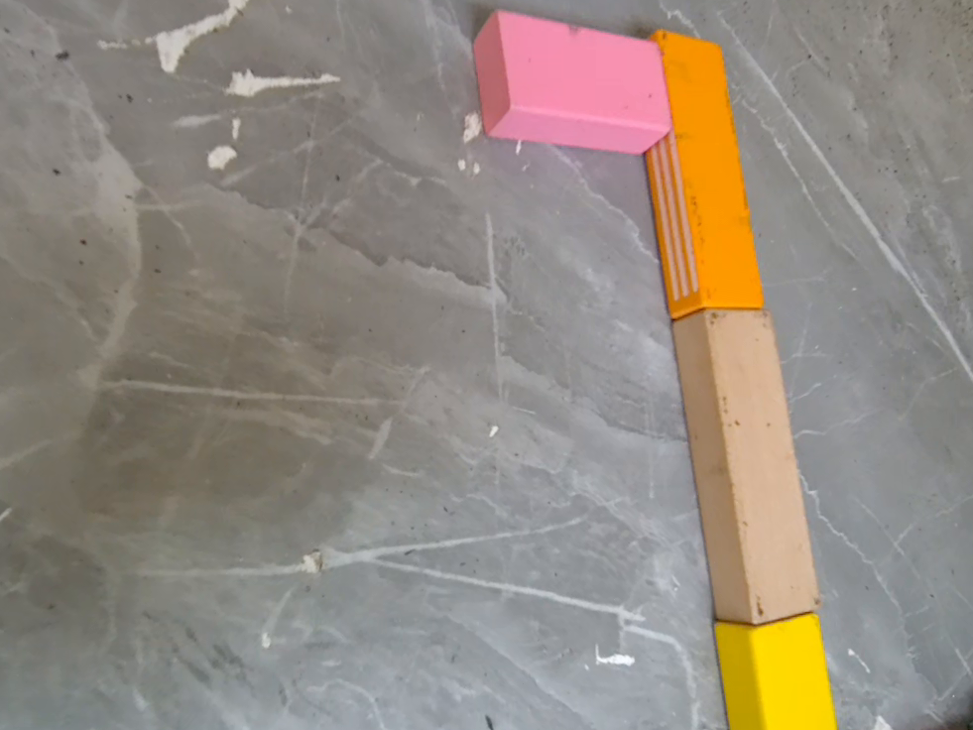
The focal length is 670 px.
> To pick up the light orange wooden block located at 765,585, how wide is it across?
That'd be about 0.032 metres.
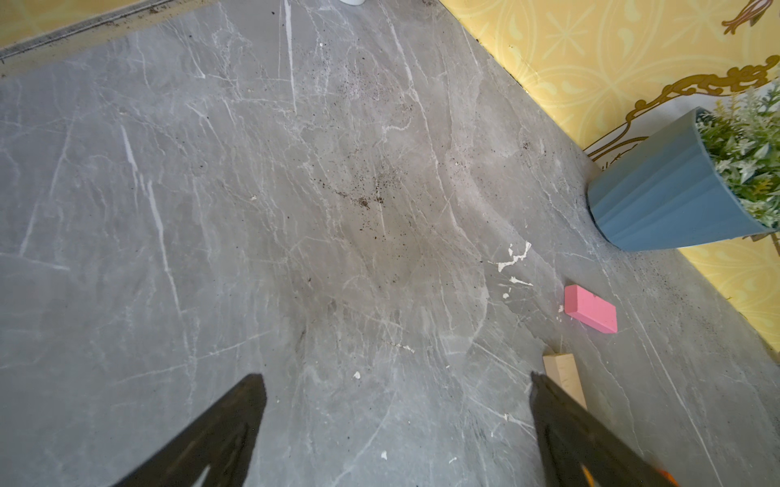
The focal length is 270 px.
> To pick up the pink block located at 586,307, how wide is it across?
That'd be about 0.033 metres.
